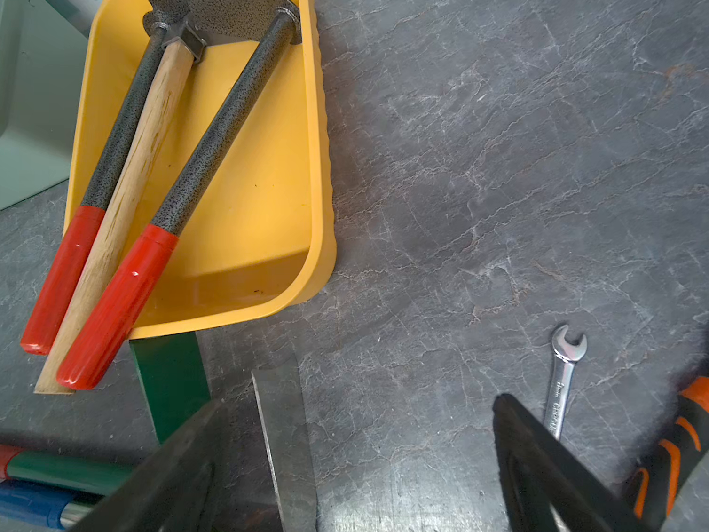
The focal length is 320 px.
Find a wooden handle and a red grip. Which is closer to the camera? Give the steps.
Wooden handle: at (172, 75), depth: about 33.5 cm
Red grip: at (115, 313), depth: about 21.6 cm
Depths: 21.6 < 33.5
Closer to the camera: red grip
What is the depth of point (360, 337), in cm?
25.8
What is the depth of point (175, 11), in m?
0.344
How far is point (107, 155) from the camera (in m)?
0.292
